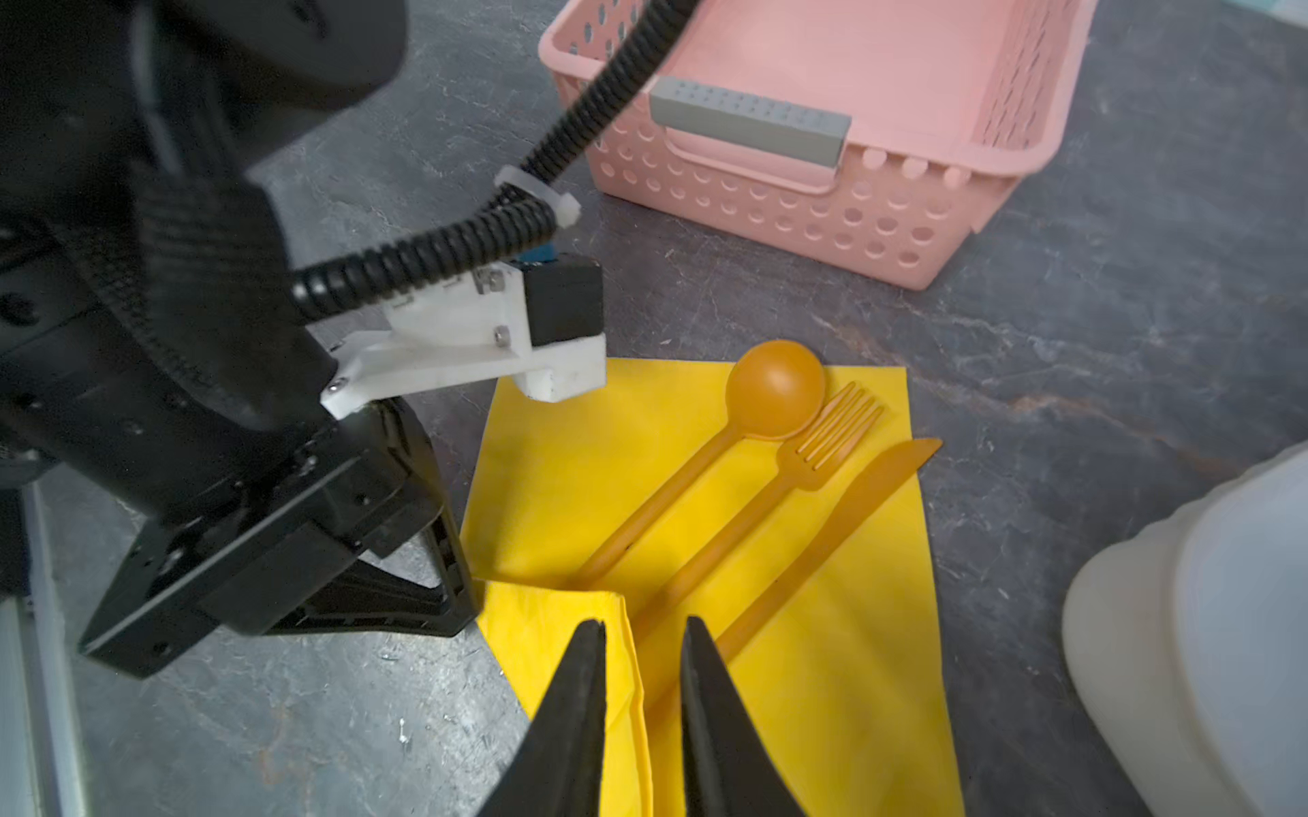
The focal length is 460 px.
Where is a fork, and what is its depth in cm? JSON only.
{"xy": [811, 457], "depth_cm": 20.1}
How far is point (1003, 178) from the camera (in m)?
0.159
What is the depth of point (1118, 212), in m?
0.234
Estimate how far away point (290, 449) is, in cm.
11.9
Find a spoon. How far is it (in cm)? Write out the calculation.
Pixel: (779, 378)
Opposite edges: (599, 579), (811, 352)
Span in the image = sqrt((811 - 599)^2 + (579 - 352)^2) = 311 px
Actual span ≈ 13.1 cm
Distance from the camera = focal length * actual span / span in the image = 460 * 13.1 / 311 = 19.4 cm
